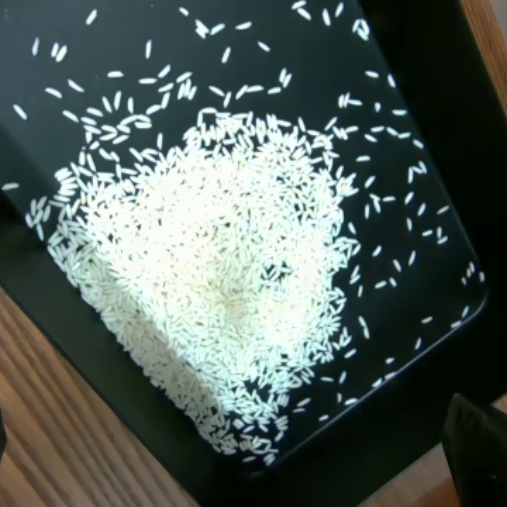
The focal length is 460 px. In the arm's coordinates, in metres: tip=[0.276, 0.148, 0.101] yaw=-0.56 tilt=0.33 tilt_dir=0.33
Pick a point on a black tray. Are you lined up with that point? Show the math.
Black tray: pixel (475, 364)
Going straight down, the gripper lands at: (172, 283)
Offset right in the picture ≈ 0.147 m
Offset up in the picture ≈ -0.044 m
Picture right, in the arm's axes = (cos(yaw), sin(yaw)) = (cos(-0.56), sin(-0.56)) = (0.847, -0.531)
Picture up, in the arm's axes = (-sin(yaw), cos(yaw)) = (0.531, 0.847)
Move = offset right × picture right + offset up × picture up = 0.147 × (0.847, -0.531) + (-0.044) × (0.531, 0.847) = (0.101, -0.115) m
New position = tip + move = (0.276, 0.148) + (0.101, -0.115) = (0.377, 0.033) m
Length of the move = √(0.101² + (-0.115)²) = 0.153 m
Lined up (within 0.02 m)? 0.153 ≥ 0.02, so no
